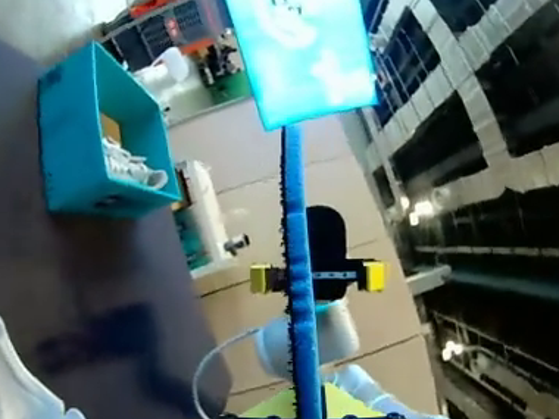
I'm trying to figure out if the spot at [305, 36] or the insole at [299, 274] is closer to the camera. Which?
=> The insole at [299, 274].
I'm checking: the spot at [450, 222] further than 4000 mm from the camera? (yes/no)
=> Yes.
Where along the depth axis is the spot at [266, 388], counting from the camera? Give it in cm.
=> 205.9 cm.
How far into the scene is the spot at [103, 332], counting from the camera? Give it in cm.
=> 46.7 cm.
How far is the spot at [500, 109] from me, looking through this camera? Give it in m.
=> 3.899 m.
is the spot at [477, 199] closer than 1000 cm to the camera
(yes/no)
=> Yes.
